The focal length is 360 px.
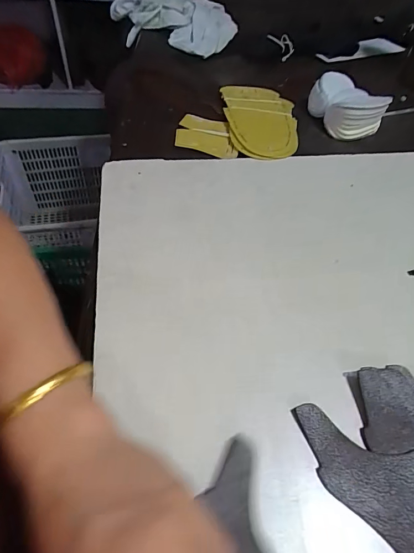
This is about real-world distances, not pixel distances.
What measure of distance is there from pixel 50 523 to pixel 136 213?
0.933ft

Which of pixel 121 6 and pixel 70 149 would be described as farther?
pixel 70 149

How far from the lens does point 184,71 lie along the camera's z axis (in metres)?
0.639

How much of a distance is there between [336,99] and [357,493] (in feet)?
1.641

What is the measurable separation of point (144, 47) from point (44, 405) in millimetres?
823

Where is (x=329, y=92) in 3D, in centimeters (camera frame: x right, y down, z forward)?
(17.8, -26.8, 52.3)

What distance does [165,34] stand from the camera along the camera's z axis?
2.379 ft

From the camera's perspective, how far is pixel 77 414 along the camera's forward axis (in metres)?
0.204

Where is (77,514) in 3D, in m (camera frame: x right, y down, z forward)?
(-0.059, 0.109, 0.165)

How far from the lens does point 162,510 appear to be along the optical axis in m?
0.166

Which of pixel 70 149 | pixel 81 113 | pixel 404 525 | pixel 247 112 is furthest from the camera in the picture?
pixel 81 113

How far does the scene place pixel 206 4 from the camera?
819mm

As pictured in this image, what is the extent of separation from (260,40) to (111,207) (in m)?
0.557

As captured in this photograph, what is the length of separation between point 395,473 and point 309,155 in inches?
14.72

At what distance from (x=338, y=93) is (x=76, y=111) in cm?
170.3

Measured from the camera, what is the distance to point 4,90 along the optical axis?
183.1 centimetres

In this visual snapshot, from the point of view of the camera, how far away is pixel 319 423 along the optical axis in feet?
0.855

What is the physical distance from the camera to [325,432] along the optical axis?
257mm

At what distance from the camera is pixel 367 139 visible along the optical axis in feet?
1.751

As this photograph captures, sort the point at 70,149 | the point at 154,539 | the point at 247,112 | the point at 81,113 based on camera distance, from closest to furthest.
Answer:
1. the point at 154,539
2. the point at 247,112
3. the point at 70,149
4. the point at 81,113

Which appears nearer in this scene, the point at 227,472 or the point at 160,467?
the point at 160,467

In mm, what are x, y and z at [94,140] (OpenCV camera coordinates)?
(-391, -472, 1244)
